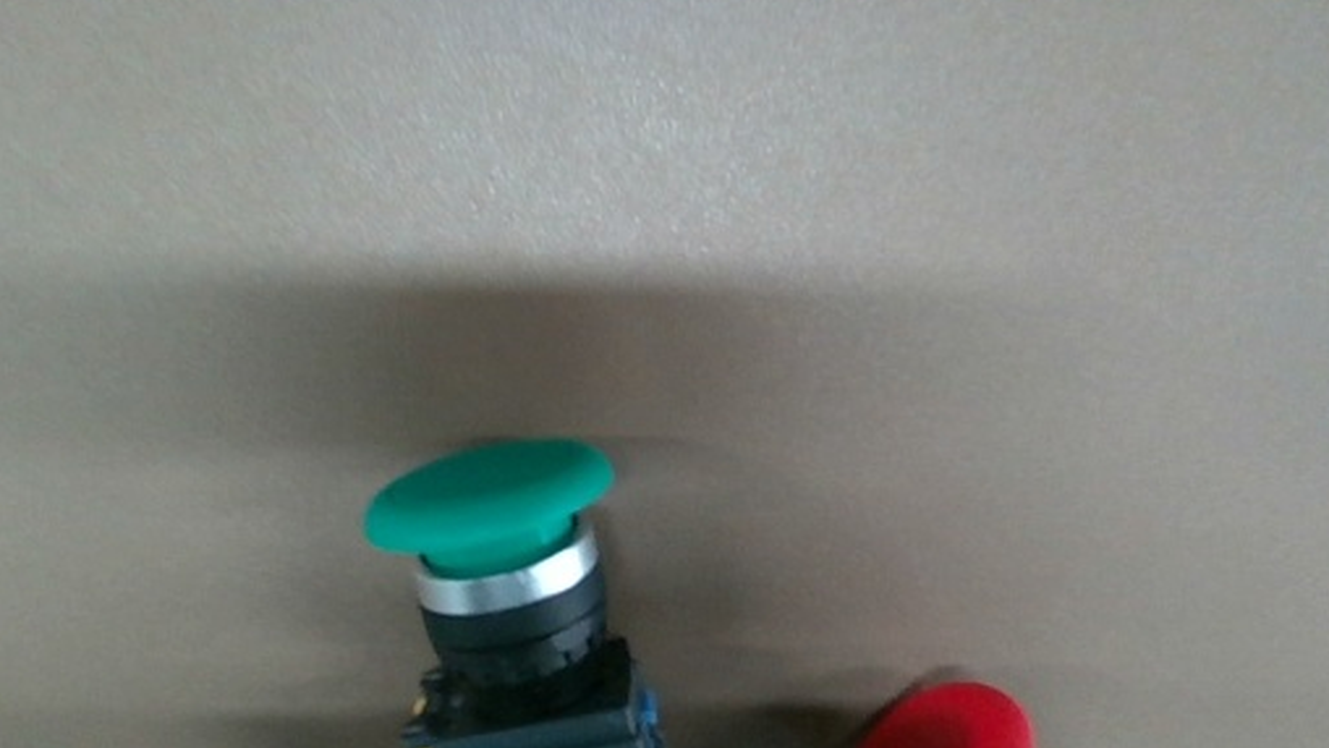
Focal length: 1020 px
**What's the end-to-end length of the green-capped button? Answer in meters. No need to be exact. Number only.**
0.04

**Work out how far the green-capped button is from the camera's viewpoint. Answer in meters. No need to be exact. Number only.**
0.15

